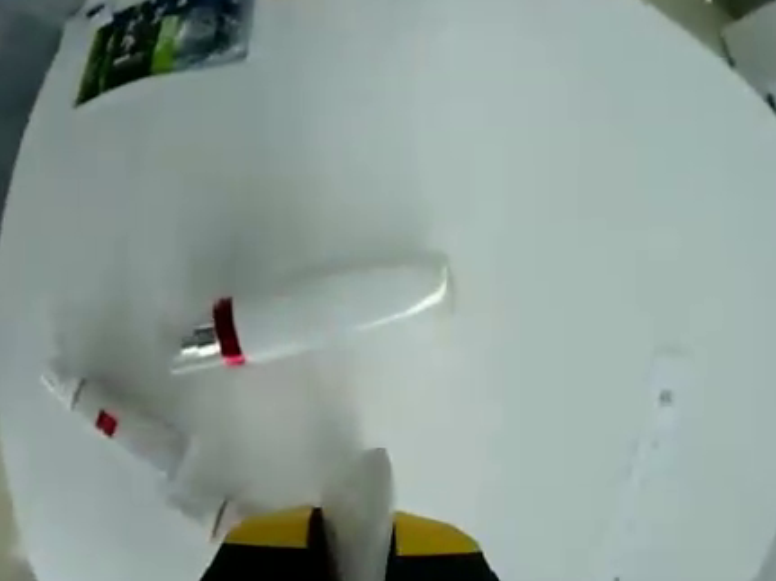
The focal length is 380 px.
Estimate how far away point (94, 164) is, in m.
0.216
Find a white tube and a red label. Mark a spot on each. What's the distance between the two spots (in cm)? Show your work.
White tube: at (321, 310), depth ≈ 19.7 cm
Red label: at (105, 421), depth ≈ 20.1 cm
Difference across the image ≈ 15.7 cm
Depth difference = 20.1 - 19.7 = 0.4 cm
Distance = √(difference across the image² + depth difference²) = √(15.7² + 0.4²) = 15.7 cm
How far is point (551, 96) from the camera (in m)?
0.230
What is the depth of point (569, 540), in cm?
25.7
